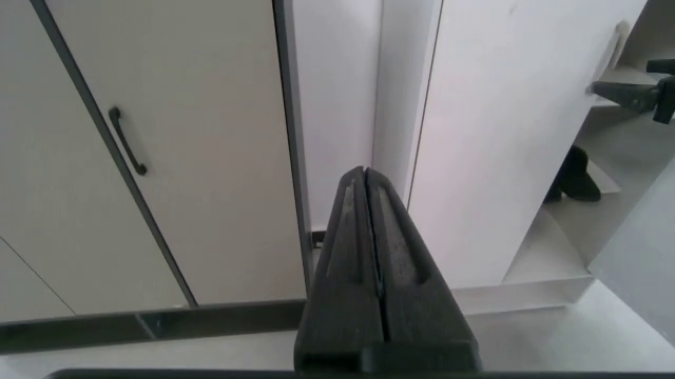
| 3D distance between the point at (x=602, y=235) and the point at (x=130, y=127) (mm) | 654 |
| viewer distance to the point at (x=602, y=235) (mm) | 529 |
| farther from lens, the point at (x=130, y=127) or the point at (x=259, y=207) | point at (x=259, y=207) |
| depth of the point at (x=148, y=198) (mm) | 370 |
